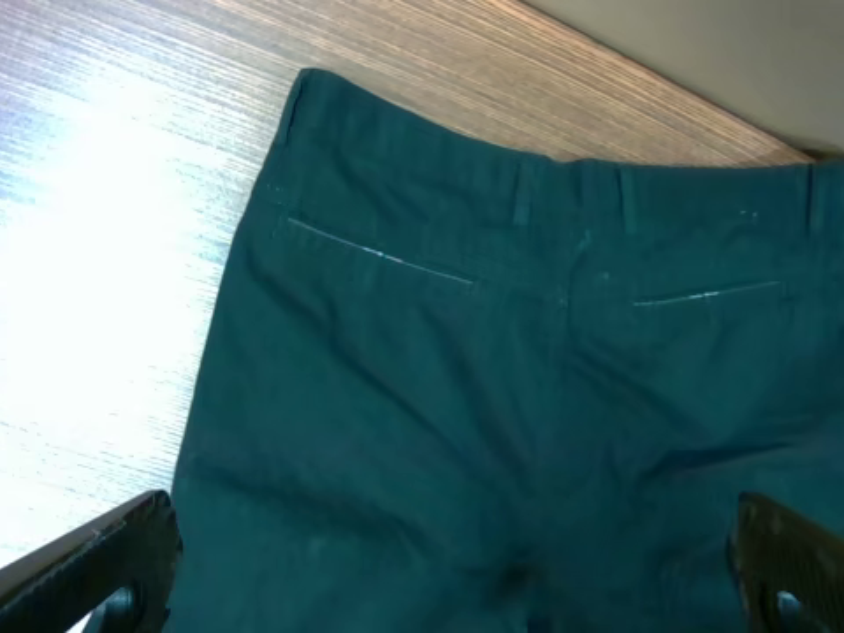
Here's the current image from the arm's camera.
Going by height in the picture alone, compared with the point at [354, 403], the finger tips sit lower.
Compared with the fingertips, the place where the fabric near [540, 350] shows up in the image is higher.
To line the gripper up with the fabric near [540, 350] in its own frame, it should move 0.057 m right and 0.124 m down.
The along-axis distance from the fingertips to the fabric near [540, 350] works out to 0.278 m.
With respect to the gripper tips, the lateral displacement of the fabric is 0.057 m right.
